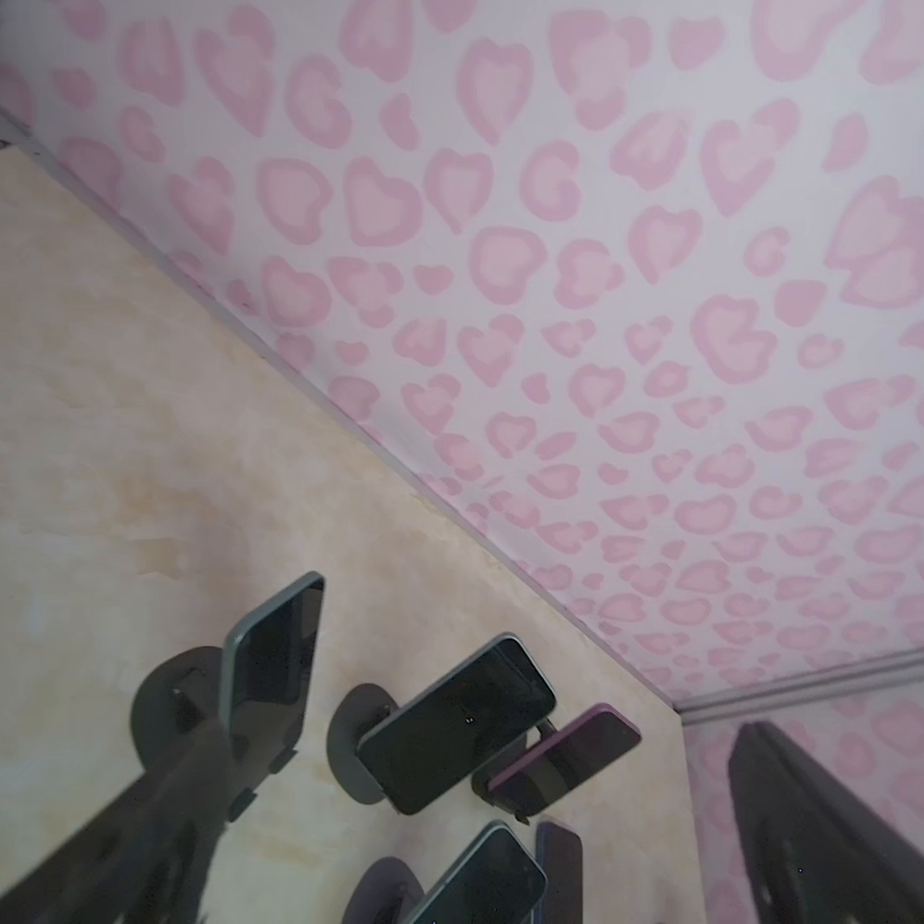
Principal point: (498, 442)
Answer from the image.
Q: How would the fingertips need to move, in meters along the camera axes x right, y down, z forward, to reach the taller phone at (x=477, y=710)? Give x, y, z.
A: (-0.002, 0.135, 0.308)
